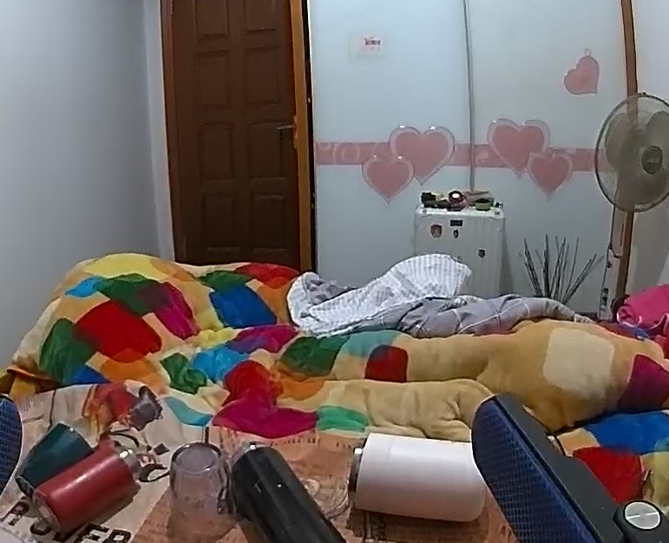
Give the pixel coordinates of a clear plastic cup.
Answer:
(199, 493)

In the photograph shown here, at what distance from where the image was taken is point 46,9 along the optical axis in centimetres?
187.9

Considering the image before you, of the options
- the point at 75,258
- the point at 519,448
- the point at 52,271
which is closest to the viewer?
the point at 519,448

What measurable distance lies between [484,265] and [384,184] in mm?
613

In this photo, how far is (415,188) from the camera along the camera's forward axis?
2.375m

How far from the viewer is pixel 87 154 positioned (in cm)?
233.5

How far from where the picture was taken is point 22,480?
0.500 metres

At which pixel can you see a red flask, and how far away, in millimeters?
[86,484], 503 millimeters

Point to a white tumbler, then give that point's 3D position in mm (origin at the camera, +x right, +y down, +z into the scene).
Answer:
[420, 475], at (90, 201, 502)

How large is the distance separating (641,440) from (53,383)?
43.25 inches

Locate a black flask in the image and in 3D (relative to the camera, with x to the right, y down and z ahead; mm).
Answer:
[298, 532], at (-25, 236, 445)

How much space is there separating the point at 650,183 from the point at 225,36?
2.381 m

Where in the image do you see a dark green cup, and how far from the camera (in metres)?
(51, 454), 0.528 metres

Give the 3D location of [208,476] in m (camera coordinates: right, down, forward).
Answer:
(-0.118, 0.204, 0.493)

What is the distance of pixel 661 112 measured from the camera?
1.651 m

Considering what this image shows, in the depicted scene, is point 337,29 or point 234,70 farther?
point 234,70

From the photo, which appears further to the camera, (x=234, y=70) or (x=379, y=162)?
(x=234, y=70)

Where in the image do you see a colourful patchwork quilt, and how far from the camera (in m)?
(259, 345), 1.098 m

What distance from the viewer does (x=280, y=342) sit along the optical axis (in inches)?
44.36

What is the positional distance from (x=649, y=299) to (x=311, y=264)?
5.024ft

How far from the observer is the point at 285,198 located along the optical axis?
3085 mm

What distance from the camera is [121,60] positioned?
2.622 m

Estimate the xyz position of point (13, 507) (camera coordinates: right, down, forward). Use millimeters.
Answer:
(-365, 288, 506)
